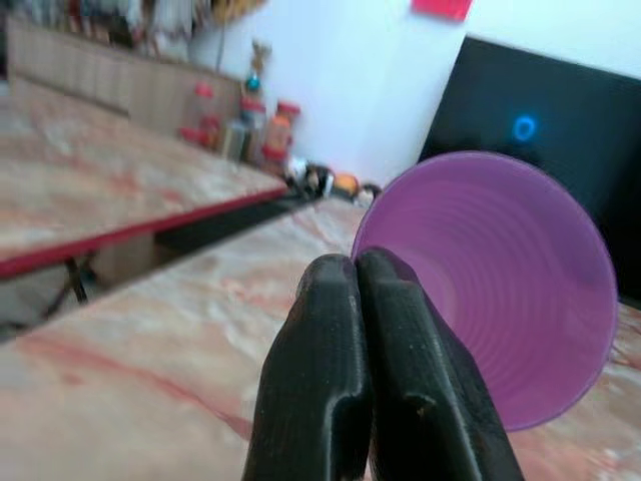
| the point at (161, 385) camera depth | 29 centimetres |
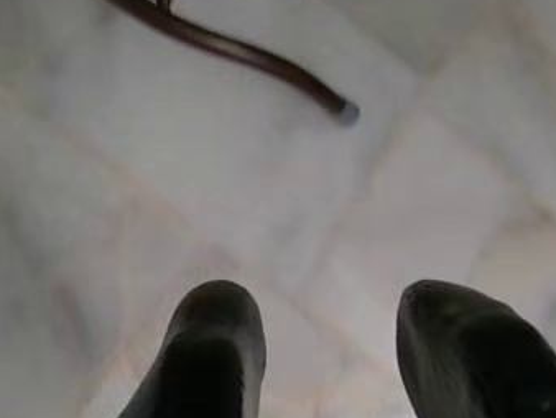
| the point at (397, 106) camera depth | 78 centimetres |
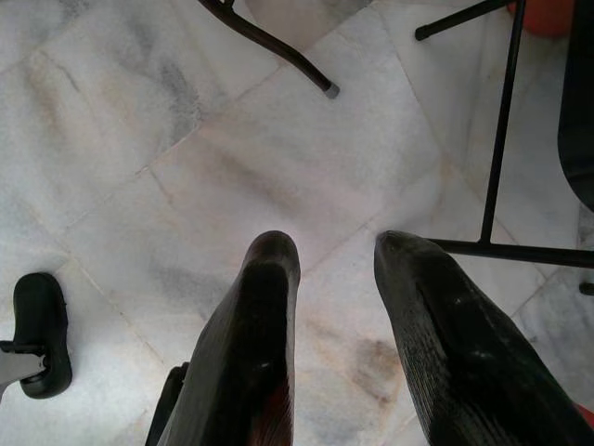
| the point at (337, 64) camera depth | 71 centimetres |
